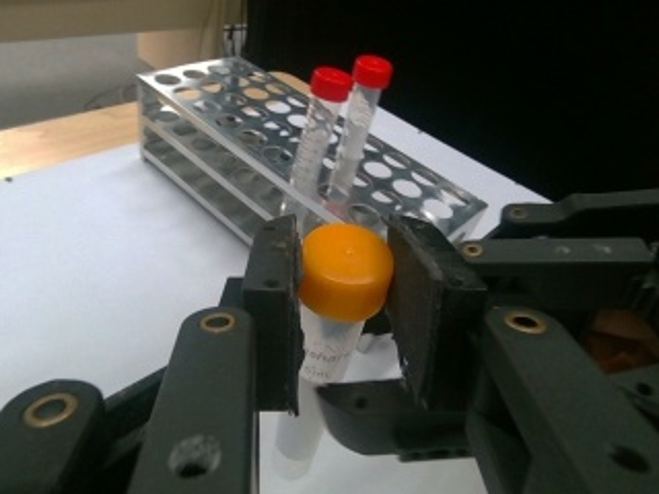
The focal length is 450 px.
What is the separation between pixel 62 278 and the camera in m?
0.256

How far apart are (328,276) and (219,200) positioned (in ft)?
0.789

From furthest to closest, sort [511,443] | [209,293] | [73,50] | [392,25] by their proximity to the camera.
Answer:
[73,50] → [392,25] → [209,293] → [511,443]

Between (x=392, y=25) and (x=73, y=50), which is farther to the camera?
(x=73, y=50)

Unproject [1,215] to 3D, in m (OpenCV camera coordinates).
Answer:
(-0.218, -0.021, 0.280)

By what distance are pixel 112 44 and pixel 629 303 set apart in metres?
2.549

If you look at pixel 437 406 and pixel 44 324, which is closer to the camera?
pixel 437 406

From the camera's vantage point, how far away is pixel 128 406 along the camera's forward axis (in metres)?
0.063

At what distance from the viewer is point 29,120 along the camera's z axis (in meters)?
1.510

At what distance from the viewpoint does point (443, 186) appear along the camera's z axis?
0.296 metres

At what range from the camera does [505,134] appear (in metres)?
0.990

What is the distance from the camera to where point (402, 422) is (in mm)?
104

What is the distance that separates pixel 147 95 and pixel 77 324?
18.1 cm

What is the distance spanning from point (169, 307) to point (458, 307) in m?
0.221

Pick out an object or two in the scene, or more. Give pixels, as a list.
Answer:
- clear tube (322,365)

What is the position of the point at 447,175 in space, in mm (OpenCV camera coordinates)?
(118, -72, 460)

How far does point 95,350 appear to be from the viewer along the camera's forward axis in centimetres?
22.9

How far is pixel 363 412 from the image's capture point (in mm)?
103
